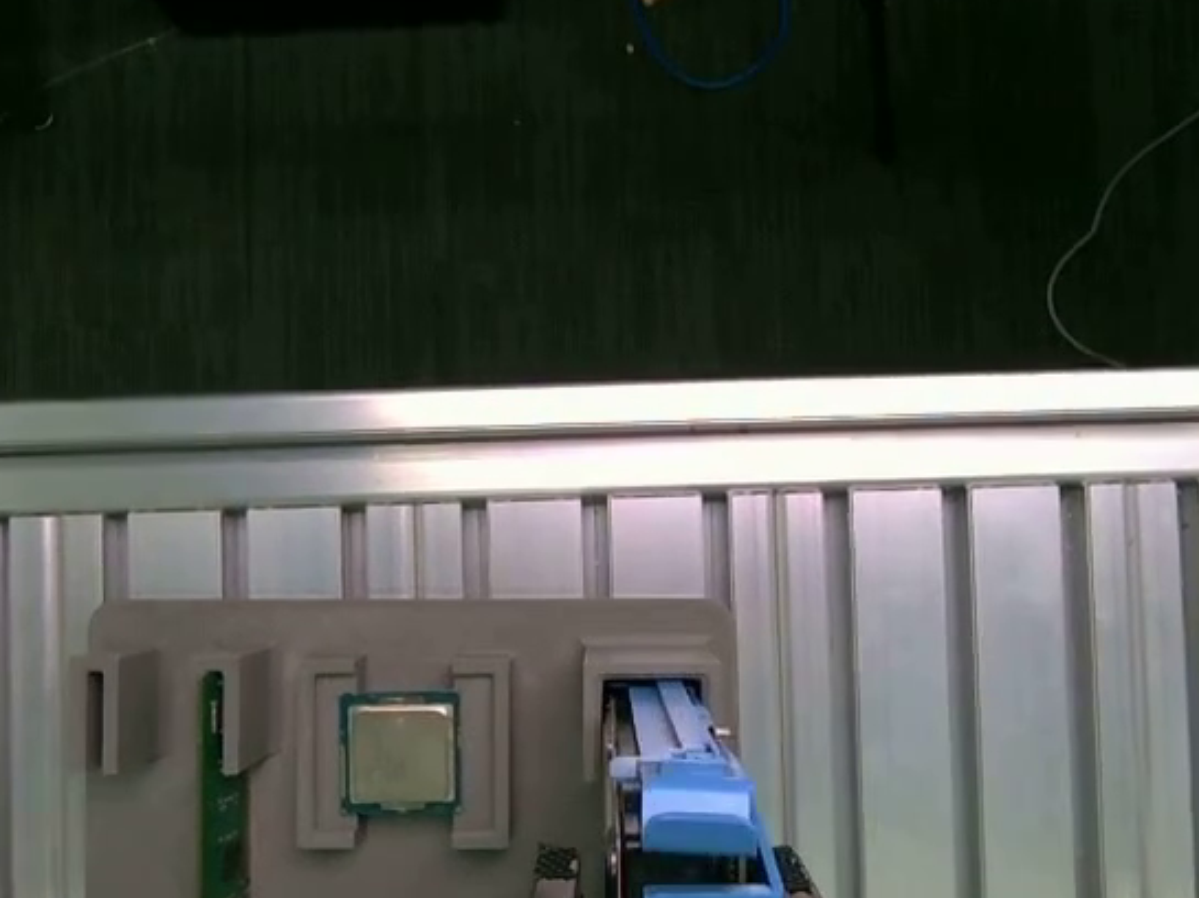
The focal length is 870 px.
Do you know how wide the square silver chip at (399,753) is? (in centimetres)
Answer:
roughly 3.5 centimetres
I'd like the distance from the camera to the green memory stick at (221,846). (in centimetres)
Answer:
roughly 25.9 centimetres
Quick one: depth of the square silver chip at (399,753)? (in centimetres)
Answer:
roughly 26.3 centimetres
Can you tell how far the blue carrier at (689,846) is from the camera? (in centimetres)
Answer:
roughly 13.4 centimetres
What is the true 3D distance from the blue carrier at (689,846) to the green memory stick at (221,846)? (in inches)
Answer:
roughly 7.4 inches
